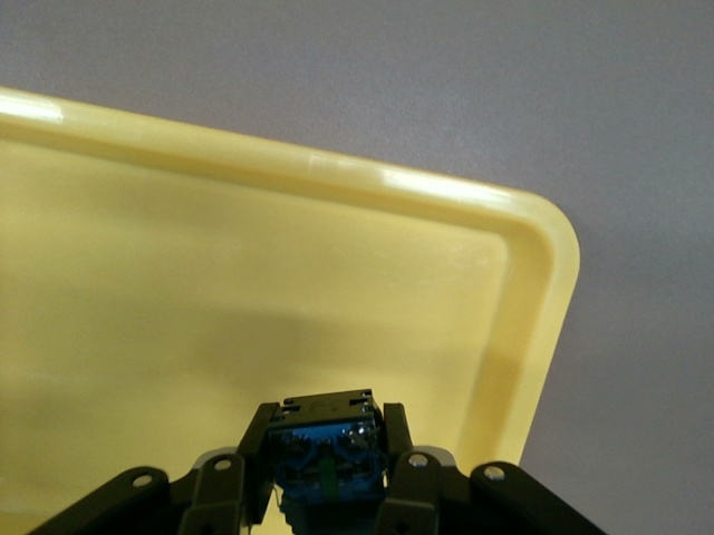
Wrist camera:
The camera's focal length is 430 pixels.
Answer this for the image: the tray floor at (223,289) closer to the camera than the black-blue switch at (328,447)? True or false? False.
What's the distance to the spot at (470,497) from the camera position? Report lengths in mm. 107
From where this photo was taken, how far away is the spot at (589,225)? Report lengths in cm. 23.4
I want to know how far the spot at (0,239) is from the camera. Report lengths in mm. 219
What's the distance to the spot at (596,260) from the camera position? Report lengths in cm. 23.9
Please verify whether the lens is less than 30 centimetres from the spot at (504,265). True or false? True.
